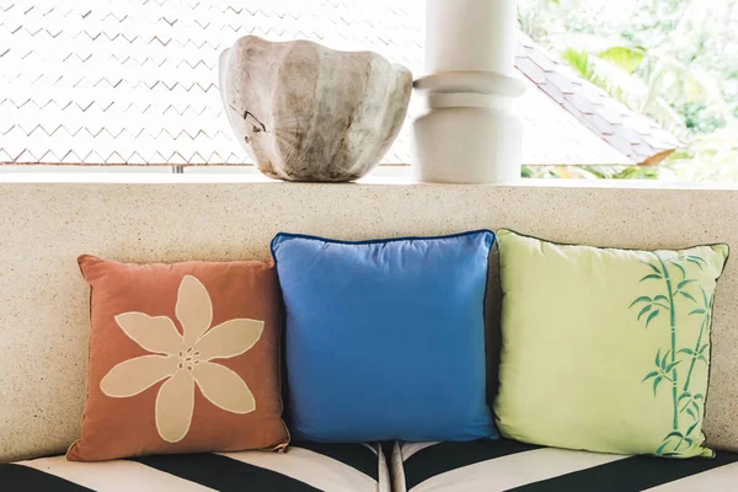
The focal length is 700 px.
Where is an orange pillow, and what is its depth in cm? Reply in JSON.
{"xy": [182, 358], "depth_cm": 138.3}
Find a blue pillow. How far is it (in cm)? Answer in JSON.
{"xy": [385, 336], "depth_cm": 139.8}
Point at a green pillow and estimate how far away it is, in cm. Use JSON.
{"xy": [605, 346], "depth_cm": 139.6}
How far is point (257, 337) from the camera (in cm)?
142.9
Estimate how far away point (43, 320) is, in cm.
151.7
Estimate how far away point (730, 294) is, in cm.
159.6
